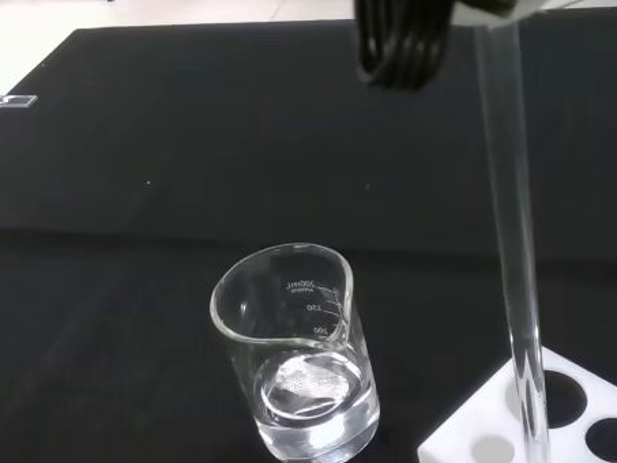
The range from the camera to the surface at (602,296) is 18.6 inches.
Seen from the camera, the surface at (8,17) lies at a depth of 119.8 inches.
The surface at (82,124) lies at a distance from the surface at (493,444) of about 22.0 inches.
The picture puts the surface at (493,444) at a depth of 12.1 inches.
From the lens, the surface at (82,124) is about 30.1 inches away.
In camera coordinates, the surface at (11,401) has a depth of 19.9 inches.
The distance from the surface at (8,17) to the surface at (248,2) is 35.8 inches.
